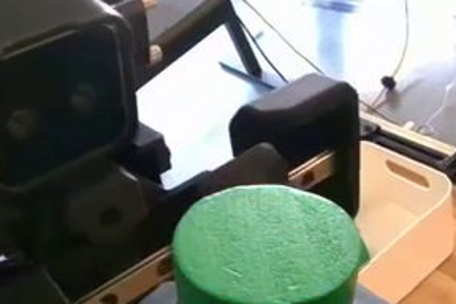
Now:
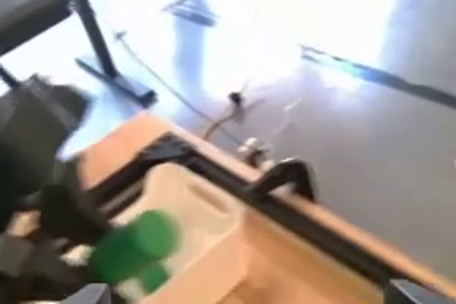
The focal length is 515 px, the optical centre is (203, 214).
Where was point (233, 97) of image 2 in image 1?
[385, 81]
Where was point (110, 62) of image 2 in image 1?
[254, 61]
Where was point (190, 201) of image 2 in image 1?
[386, 178]
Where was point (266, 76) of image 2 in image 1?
[420, 56]
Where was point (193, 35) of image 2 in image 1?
[336, 24]
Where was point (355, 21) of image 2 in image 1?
out of view
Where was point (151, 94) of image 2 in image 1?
hidden
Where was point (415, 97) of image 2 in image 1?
out of view
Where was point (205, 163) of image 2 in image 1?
[390, 141]
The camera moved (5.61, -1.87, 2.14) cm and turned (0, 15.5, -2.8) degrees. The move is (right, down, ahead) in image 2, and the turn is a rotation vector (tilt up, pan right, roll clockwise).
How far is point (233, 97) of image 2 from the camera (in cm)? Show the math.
Match in image 1: (385, 81)
Lens distortion: small
Without the rotation = (385, 81) rotated by (0, -15.5, 2.8) degrees = (245, 94)
Disparity in x = 245 - 233 = 12 px
Pixels from centre = 245 - 203 = 42 px
Depth = (focal length * move right - pixels from centre * move ahead) / disparity = (515 * 5.61 - 42 * 2.14) / 12 = (2889.15 - 89.88) / 12 = 2799.27 / 12 = 233.3 cm
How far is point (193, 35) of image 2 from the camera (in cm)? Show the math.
Match in image 1: (336, 24)
Lens distortion: small
Without the rotation = (336, 24) rotated by (0, -15.5, 2.8) degrees = (203, 34)
Disparity in x = 203 - 193 = 10 px
Pixels from centre = 203 - 203 = 0 px
Depth = (focal length * move right - pixels from centre * move ahead) / disparity = (515 * 5.61 - 0 * 2.14) / 10 = (2889.15 - 0) / 10 = 2889.15 / 10 = 288.9 cm
